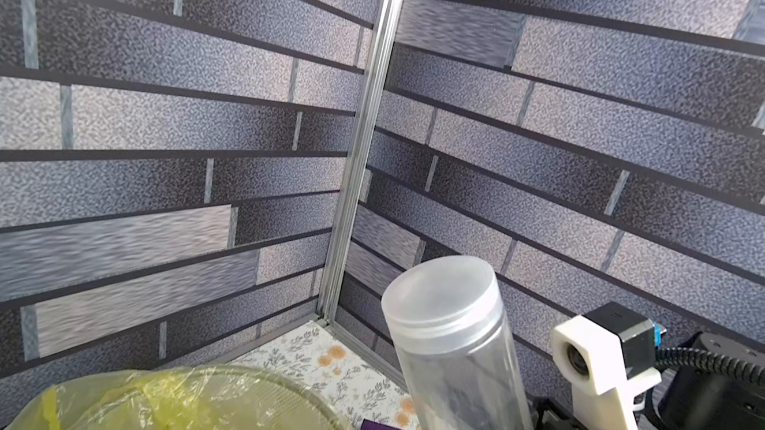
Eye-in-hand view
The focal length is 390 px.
<question>Please work out how wide the whitish translucent lid at (441,302) is. I need it in inches. Round it.</question>
<answer>2 inches</answer>
